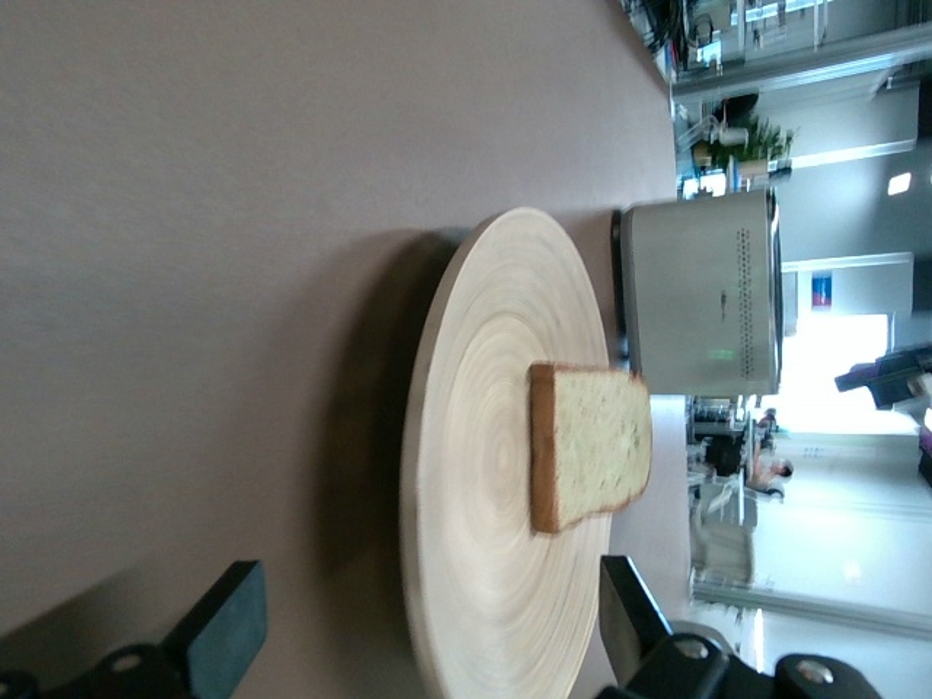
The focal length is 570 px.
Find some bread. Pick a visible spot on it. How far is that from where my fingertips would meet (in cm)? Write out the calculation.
Where the fingertips would meet: pixel (435, 569), depth ≈ 16.4 cm
Bread: pixel (590, 414), depth ≈ 40.1 cm
Ahead = object depth - fingertip depth = 40.1 - 16.4 = 23.7 cm
Right of the fingertips ≈ 9.5 cm
Down from the fingertips ≈ -2.1 cm
Total distance = √(ahead² + right² + down²) = √(23.7² + 9.5² + (-2.1)²) = 25.6 cm
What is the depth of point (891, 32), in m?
1.00
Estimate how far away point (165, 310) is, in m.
0.17
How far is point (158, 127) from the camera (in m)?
0.16
